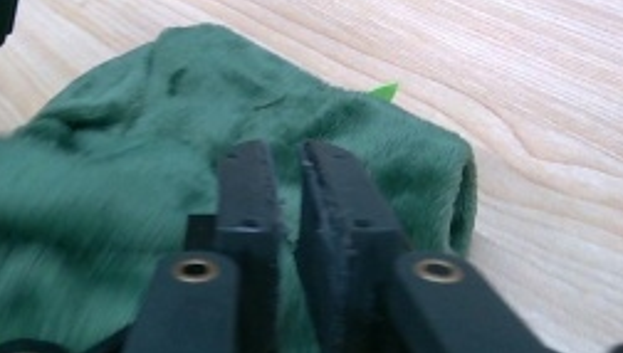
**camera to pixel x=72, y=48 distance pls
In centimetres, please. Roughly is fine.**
~32 cm

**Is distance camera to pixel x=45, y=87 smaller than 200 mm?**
no

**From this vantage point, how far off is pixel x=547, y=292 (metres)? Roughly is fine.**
~0.19 m

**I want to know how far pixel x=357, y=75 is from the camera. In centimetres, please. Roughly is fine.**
~26 cm

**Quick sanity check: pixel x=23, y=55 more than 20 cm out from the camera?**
yes

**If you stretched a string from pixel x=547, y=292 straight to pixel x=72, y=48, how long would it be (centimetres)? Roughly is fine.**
~28 cm

